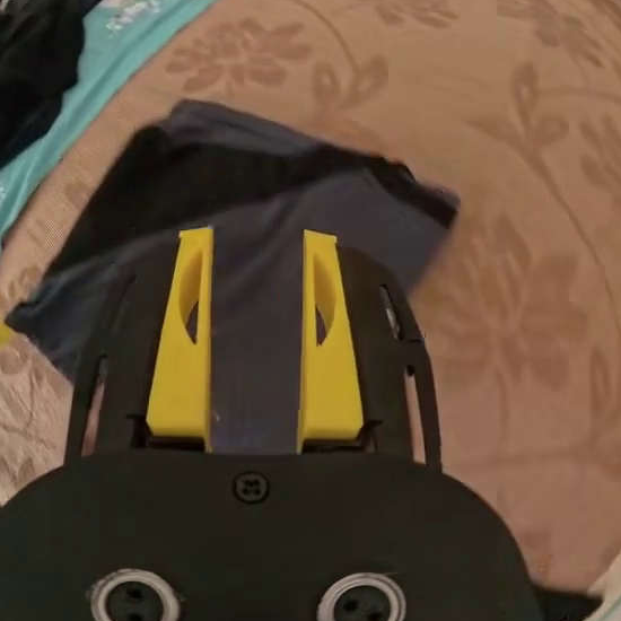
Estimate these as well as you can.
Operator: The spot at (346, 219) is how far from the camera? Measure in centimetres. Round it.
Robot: 28 cm
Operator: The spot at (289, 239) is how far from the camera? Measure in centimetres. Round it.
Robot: 28 cm
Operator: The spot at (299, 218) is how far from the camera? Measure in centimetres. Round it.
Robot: 28 cm
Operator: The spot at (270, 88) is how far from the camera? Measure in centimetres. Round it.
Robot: 31 cm
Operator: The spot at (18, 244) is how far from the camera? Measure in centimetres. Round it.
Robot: 30 cm
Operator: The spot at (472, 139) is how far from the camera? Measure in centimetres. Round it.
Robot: 27 cm
